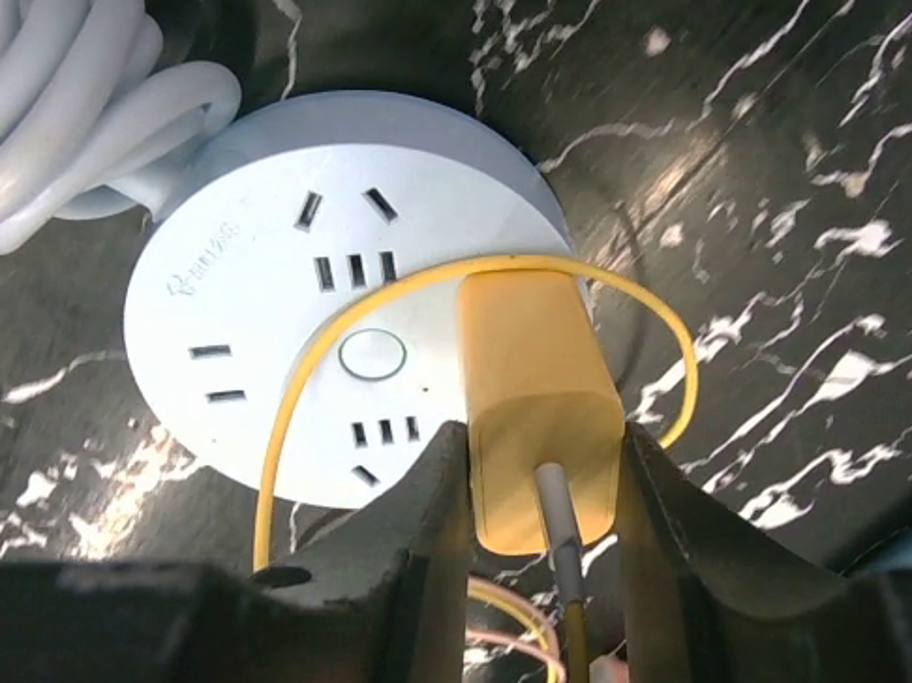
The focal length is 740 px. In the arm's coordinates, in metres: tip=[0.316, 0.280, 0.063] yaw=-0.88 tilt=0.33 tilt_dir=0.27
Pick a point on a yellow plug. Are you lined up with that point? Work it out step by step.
Yellow plug: pixel (541, 396)
Going straight down, the gripper lands at: (546, 434)
Gap right in the picture: about -0.002 m
Gap up in the picture: about 0.024 m
Picture right, in the arm's axes = (cos(yaw), sin(yaw)) = (cos(-0.88), sin(-0.88)) = (0.637, -0.771)
Picture up, in the arm's axes = (-sin(yaw), cos(yaw)) = (0.771, 0.637)
Move = gap right * picture right + gap up * picture up = -0.002 * (0.637, -0.771) + 0.024 * (0.771, 0.637) = (0.017, 0.017) m
Target = tip + move = (0.316, 0.280) + (0.017, 0.017) = (0.333, 0.297) m
Length of the move = sqrt(0.017^2 + 0.017^2) = 0.024 m
Lined up (within 0.02 m)? 0.024 >= 0.02, so no
